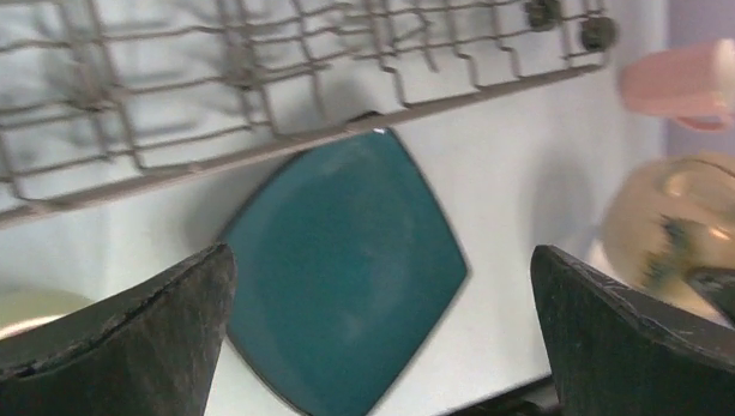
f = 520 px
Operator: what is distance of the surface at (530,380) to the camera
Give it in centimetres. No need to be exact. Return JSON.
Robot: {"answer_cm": 54}
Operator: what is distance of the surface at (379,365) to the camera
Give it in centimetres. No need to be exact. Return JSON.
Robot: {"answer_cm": 39}
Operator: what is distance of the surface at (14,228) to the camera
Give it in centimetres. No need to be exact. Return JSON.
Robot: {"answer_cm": 26}
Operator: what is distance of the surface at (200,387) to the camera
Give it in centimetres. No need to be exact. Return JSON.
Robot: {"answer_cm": 13}
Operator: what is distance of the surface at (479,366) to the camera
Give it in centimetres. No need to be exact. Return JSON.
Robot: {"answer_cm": 48}
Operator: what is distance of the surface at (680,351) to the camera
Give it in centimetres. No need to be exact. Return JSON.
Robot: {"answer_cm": 7}
